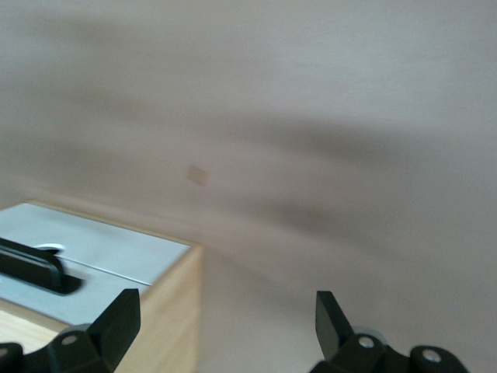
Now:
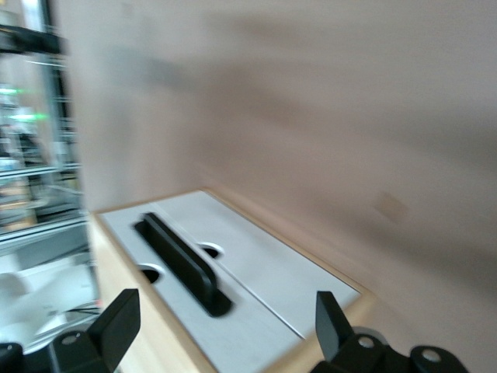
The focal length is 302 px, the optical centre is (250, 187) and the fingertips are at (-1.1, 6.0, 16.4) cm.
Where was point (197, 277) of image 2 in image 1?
[41, 268]
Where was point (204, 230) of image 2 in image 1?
[38, 235]
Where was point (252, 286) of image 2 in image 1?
[99, 264]
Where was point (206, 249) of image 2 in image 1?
[44, 250]
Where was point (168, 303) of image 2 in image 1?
[12, 300]
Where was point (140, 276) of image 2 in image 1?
out of view
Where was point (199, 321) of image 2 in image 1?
[50, 302]
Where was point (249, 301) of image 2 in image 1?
[98, 275]
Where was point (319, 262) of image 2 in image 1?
[154, 233]
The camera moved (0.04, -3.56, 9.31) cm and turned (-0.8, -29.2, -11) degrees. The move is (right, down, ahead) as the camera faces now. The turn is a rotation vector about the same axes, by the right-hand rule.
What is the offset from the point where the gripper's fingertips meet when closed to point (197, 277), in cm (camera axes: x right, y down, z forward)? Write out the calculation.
In image 1: (41, 268)
Lens distortion: small
Corrected for the turn = (41, 268) rotated by (0.8, 29.2, 11) degrees = (212, 229)
Disparity in y = 229 - 277 = -48 px
Pixels from centre = 229 - 187 = 42 px
Depth = (focal length * move down - pixels from centre * move ahead) / disparity = (302 * (-3.56) - 42 * 9.31) / (-48) = (-1075.12 - 391.02) / (-48) = -1466.14 / (-48) = 30.5 cm
Right of the camera = (x - centre x) * depth / focal length = (197 - 250) * 30.5 / 302 = -5.4 cm
Down from the camera = (y - centre y) * depth / focal length = (277 - 187) * 30.5 / 302 = 9.1 cm
Offset = (right, down, depth) - fingertips = (-5.4, 9.1, 30.5) - (-1.1, 6.0, 16.4) = (-4.3, 3.1, 14.1) cm
Would the fingertips close on that exact spot? no
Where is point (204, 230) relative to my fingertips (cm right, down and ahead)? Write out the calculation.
In image 1: (38, 235)
Lens distortion: small
Corrected for the turn = (38, 235) rotated by (0.8, 29.2, 11) degrees = (215, 202)
Disparity in y = 202 - 230 = -28 px
Pixels from centre = 202 - 187 = 15 px
Depth = (focal length * move down - pixels from centre * move ahead) / disparity = (302 * (-3.56) - 15 * 9.31) / (-28) = (-1075.12 - 139.65) / (-28) = -1214.77 / (-28) = 43.4 cm
Right of the camera = (x - centre x) * depth / focal length = (204 - 250) * 43.4 / 302 = -6.6 cm
Down from the camera = (y - centre y) * depth / focal length = (230 - 187) * 43.4 / 302 = 6.2 cm
Offset = (right, down, depth) - fingertips = (-6.6, 6.2, 43.4) - (-1.1, 6.0, 16.4) = (-5.5, 0.2, 27.0) cm
Would the fingertips close on that exact spot? no
